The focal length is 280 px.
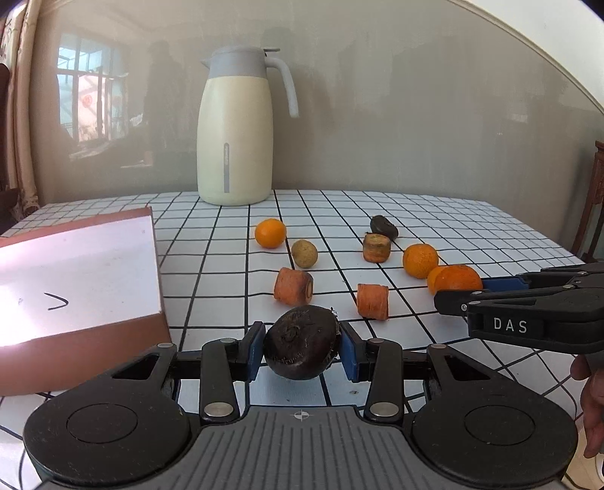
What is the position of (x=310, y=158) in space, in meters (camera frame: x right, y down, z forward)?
(0.019, -0.216, 0.572)

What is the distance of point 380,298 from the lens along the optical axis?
214 millimetres

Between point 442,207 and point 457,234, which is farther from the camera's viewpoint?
point 442,207

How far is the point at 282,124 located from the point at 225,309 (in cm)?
44.2

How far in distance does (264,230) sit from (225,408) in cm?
26.2

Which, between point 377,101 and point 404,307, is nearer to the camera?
point 404,307

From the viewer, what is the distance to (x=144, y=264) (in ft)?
0.880

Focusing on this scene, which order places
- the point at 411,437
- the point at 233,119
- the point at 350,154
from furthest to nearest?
the point at 350,154 → the point at 233,119 → the point at 411,437

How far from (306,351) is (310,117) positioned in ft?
1.746

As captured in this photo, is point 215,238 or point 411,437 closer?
point 411,437

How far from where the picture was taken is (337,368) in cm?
17.7

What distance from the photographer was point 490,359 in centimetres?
17.8

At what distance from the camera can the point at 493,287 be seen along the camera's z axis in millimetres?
191

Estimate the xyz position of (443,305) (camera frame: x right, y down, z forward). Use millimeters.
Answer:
(109, 35, 198)

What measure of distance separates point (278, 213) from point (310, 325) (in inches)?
12.85

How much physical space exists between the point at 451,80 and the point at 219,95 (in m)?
0.546

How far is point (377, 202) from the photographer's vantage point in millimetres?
526

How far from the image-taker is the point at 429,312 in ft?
0.767

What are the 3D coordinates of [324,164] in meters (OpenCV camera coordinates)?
(0.048, -0.206, 0.582)

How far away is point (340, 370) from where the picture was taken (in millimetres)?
175

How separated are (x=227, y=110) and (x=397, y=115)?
38.1cm

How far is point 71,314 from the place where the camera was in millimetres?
186

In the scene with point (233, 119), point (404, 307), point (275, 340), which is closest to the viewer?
point (275, 340)
